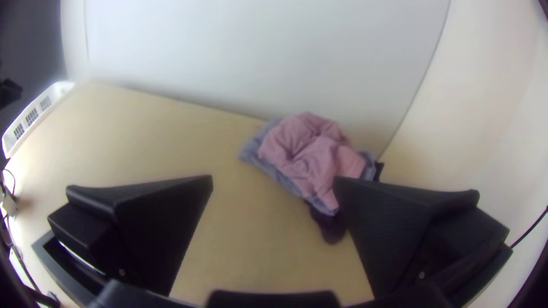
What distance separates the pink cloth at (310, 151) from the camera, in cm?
39.4 centimetres
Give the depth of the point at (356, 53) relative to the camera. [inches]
24.4 inches
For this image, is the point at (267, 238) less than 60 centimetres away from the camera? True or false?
true
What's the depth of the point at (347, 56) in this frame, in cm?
63.5 centimetres
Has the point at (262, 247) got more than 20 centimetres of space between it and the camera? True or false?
true
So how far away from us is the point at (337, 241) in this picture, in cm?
32.4 centimetres
